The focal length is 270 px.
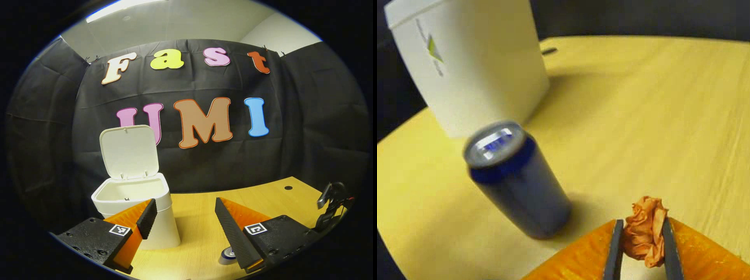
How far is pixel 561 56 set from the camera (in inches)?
28.22

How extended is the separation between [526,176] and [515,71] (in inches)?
10.41

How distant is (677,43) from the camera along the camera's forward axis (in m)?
0.615

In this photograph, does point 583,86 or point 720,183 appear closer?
point 720,183

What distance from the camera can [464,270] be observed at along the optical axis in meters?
0.251

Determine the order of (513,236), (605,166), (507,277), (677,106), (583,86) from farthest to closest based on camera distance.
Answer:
(583,86), (677,106), (605,166), (513,236), (507,277)

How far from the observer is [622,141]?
0.357 metres

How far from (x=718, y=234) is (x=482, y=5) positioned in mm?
416

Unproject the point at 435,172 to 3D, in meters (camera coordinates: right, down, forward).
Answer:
(-0.230, 0.062, 0.429)

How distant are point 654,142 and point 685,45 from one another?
420 mm

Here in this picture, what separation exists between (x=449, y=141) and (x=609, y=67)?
1.265ft

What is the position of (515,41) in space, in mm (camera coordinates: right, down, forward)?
(-86, -176, 403)

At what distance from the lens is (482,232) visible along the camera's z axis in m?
0.292

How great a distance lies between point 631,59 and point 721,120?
31.9 cm

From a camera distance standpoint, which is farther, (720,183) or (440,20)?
(440,20)

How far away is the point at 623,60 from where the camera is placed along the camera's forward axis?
0.589m

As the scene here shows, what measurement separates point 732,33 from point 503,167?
70.8 cm

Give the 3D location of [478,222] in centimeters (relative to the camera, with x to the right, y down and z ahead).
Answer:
(-11.1, 11.2, 30.7)

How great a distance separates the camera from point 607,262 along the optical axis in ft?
0.339

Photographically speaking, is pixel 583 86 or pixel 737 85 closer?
pixel 737 85

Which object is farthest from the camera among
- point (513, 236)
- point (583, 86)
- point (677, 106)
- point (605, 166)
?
point (583, 86)

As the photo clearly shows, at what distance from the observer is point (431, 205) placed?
1.182ft

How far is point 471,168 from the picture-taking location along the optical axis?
20.3 cm
